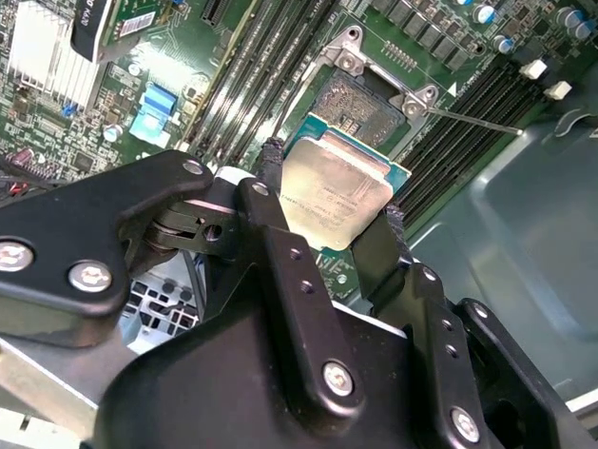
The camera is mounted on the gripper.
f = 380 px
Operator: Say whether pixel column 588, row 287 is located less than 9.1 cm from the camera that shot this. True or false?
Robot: False
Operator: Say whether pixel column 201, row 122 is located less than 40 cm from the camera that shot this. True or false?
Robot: True
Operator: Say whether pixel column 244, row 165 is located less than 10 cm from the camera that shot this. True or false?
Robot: False
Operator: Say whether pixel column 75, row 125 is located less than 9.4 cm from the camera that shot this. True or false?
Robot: False
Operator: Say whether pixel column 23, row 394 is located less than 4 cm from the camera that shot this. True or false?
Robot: False
